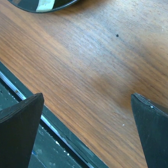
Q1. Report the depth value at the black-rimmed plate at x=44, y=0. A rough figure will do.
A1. 187 millimetres from the camera.

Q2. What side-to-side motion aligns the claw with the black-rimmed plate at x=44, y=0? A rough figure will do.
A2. Something like 53 millimetres left.

